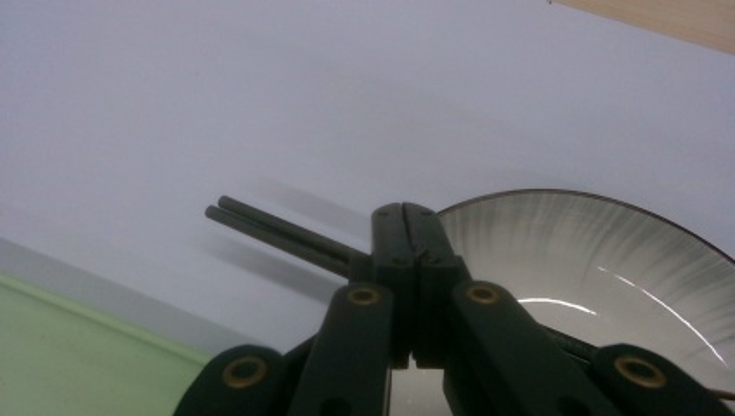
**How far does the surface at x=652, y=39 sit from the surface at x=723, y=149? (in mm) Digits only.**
71

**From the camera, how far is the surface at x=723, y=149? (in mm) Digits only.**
182

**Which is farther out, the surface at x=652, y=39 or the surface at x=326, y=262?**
surface at x=652, y=39

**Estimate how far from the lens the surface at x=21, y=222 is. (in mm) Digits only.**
157

